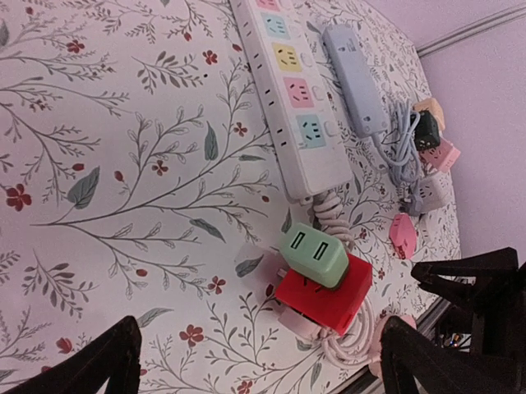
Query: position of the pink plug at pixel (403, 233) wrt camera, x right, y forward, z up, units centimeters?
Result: (21.6, 38.5, -6.1)
